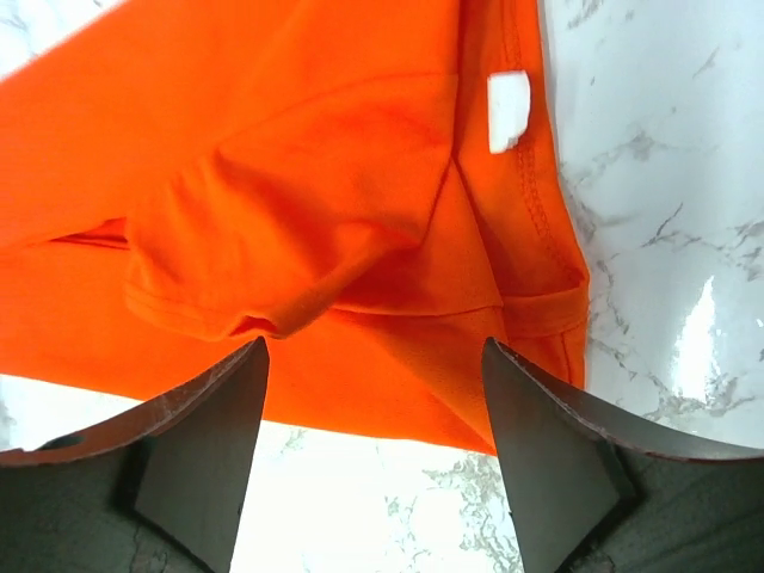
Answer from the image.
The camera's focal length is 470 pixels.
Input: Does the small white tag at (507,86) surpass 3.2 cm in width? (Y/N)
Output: N.
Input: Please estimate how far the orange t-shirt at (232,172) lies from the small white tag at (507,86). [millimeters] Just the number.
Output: 122
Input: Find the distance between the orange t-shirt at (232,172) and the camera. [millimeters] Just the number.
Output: 210
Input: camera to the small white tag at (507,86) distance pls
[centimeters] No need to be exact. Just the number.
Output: 17
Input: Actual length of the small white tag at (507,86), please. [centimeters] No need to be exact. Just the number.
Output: 3
